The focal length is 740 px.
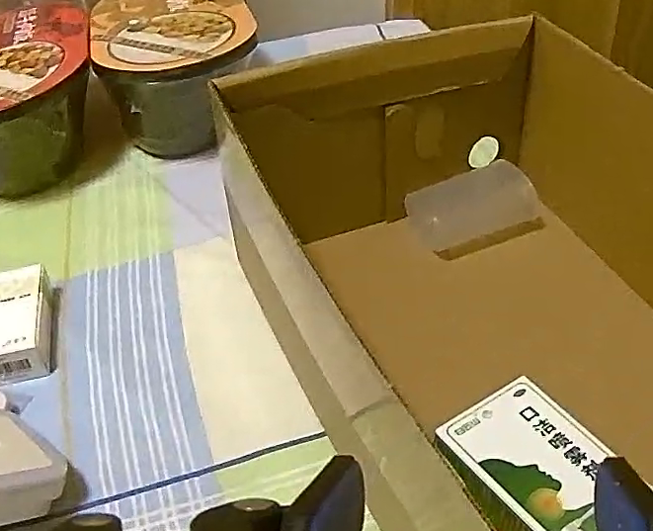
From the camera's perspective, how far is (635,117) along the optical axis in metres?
0.372

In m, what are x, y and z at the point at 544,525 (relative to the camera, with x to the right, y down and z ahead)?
(0.090, 0.111, 0.290)

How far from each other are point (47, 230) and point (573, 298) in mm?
366

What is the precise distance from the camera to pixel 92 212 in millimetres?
525

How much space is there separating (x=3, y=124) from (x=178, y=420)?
0.253 meters

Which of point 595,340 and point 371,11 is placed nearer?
point 595,340

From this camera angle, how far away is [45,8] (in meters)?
0.605

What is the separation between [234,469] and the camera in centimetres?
35.8

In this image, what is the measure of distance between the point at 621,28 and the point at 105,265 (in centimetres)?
69.7

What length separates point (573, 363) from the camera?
0.389m

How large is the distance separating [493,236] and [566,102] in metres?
0.097

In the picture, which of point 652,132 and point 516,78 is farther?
point 516,78

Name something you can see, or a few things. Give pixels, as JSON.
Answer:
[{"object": "green-and-white medicine box", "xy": [537, 486]}]

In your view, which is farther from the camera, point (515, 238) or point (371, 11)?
point (371, 11)

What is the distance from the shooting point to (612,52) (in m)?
0.869

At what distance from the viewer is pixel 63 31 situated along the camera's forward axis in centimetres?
56.1

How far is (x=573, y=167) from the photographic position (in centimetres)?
44.2

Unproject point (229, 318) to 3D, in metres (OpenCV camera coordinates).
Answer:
(-0.058, 0.031, 0.437)
